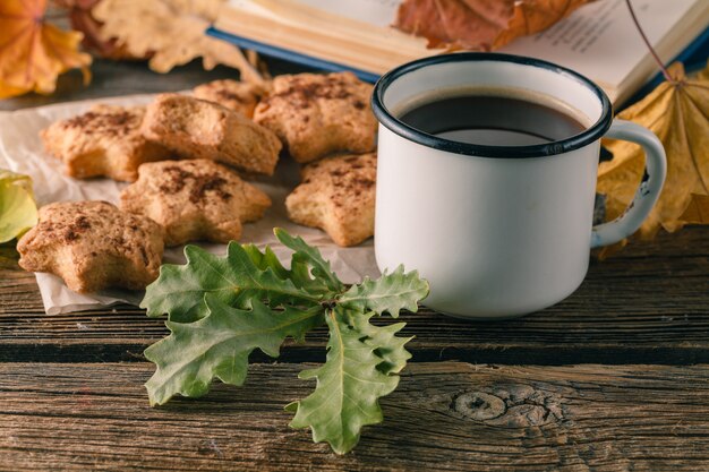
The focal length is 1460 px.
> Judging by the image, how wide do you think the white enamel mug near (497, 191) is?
96 mm
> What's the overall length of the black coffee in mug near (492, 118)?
73 mm
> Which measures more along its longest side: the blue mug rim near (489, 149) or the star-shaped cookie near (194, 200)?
The blue mug rim
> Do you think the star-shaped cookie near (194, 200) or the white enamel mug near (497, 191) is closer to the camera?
The white enamel mug
